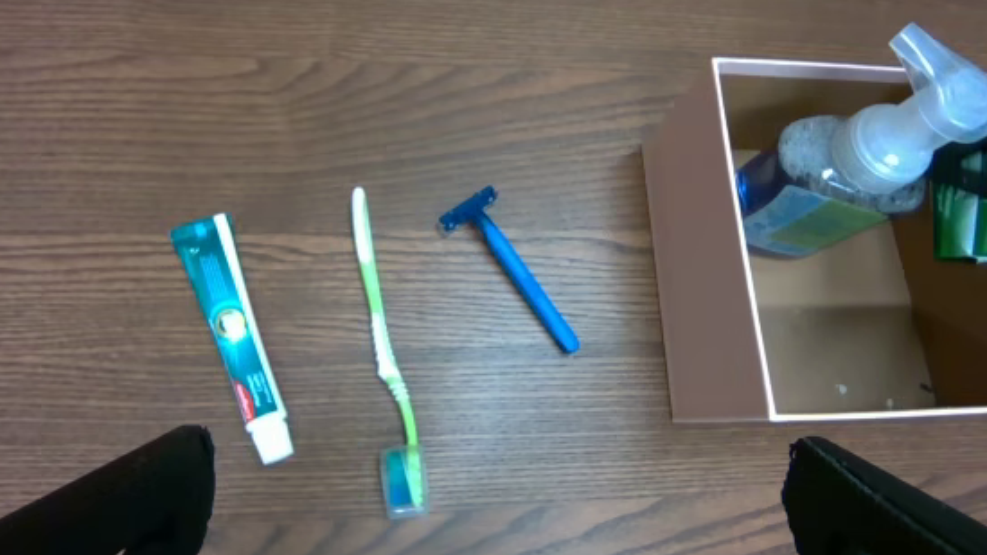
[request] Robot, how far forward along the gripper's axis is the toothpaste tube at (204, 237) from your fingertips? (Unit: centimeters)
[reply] 23.2 centimeters
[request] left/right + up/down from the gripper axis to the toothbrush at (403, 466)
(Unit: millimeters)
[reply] 54 millimeters to the left; 171 millimeters down
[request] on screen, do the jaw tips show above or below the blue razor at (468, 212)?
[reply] below
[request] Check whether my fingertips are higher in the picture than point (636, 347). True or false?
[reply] false
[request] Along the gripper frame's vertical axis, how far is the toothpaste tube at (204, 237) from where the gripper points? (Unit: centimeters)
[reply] 6.9 centimeters down
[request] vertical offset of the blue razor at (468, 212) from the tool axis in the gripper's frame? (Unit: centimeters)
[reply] 6.6 centimeters down
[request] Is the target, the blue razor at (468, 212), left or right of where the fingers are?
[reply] left
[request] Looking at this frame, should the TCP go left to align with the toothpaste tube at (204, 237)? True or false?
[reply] true
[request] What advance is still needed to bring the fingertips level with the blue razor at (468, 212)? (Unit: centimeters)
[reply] 26.2 centimeters
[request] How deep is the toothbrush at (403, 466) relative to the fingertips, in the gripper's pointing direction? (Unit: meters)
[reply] 0.160 meters
